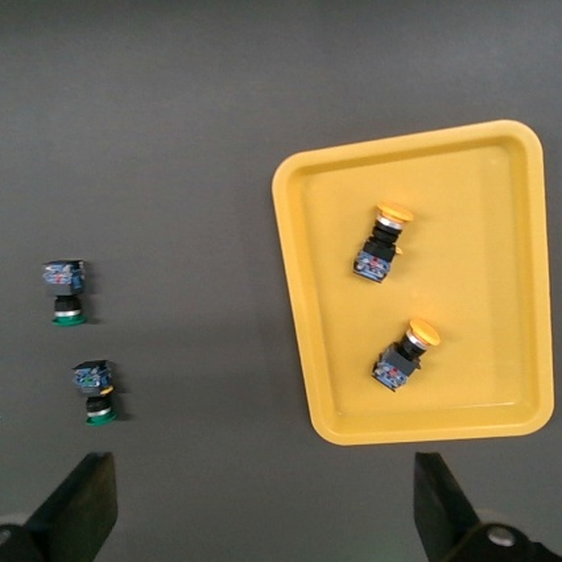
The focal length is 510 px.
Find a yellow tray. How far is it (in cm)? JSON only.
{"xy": [483, 224], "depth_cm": 52.9}
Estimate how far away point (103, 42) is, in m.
0.551
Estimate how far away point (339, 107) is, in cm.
52.6
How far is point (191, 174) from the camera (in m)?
0.572
